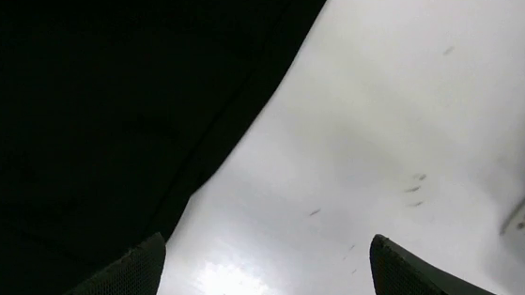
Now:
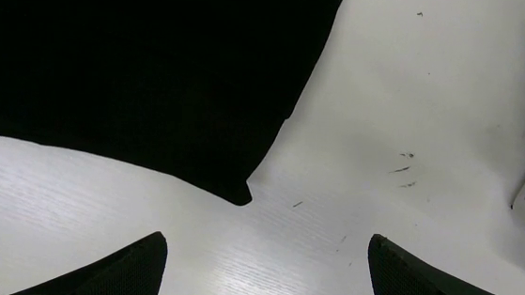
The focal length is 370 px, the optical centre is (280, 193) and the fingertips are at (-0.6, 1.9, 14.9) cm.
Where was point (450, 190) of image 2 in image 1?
[451, 213]
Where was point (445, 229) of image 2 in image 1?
[442, 248]
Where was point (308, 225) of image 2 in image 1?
[319, 233]
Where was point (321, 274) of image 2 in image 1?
[328, 279]
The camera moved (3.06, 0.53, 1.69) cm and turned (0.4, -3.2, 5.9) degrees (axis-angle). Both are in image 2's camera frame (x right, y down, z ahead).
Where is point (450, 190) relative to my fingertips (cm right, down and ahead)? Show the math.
In image 1: (451, 213)
Lens distortion: small
Without the rotation = (451, 213) rotated by (-0.4, 3.2, -5.9) degrees = (478, 197)
Disparity in x = 478 - 450 = 28 px
Pixels from centre = 478 - 280 = 198 px
Depth = (focal length * move right - pixels from centre * move ahead) / disparity = (370 * 3.06 - 198 * 1.69) / 28 = (1132.2 - 334.62) / 28 = 797.58 / 28 = 28.5 cm
Right of the camera = (x - centre x) * depth / focal length = (450 - 280) * 28.5 / 370 = 13.1 cm
Down from the camera = (y - centre y) * depth / focal length = (190 - 193) * 28.5 / 370 = -0.2 cm
Offset = (right, down, depth) - fingertips = (13.1, -0.2, 28.5) - (-0.6, 1.9, 14.9) = (13.7, -2.1, 13.6) cm
Between the fingers? no
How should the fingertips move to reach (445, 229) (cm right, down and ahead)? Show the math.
In image 1: (442, 248)
Lens distortion: small
Without the rotation = (442, 248) rotated by (-0.4, 3.2, -5.9) degrees = (473, 234)
Disparity in x = 473 - 445 = 28 px
Pixels from centre = 473 - 280 = 193 px
Depth = (focal length * move right - pixels from centre * move ahead) / disparity = (370 * 3.06 - 193 * 1.69) / 28 = (1132.2 - 326.17) / 28 = 806.03 / 28 = 28.8 cm
Right of the camera = (x - centre x) * depth / focal length = (445 - 280) * 28.8 / 370 = 12.8 cm
Down from the camera = (y - centre y) * depth / focal length = (229 - 193) * 28.8 / 370 = 2.8 cm
Offset = (right, down, depth) - fingertips = (12.8, 2.8, 28.8) - (-0.6, 1.9, 14.9) = (13.4, 0.9, 13.9) cm
Between the fingers? no
